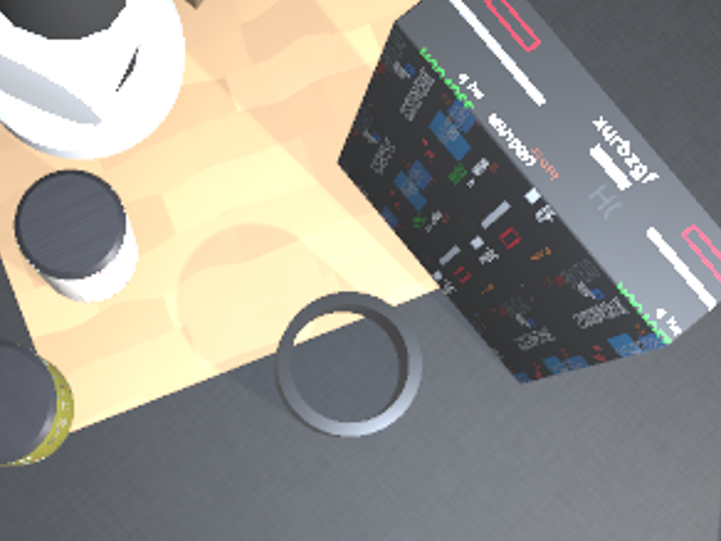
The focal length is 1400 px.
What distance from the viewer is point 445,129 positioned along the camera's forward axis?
2.296 feet

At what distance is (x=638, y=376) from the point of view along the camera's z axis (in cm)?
95.6

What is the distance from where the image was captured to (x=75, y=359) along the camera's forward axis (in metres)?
0.918

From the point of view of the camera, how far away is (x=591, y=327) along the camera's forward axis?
72.2 centimetres

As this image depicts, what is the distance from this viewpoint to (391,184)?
86.7 cm

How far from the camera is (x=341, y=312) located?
0.941 m
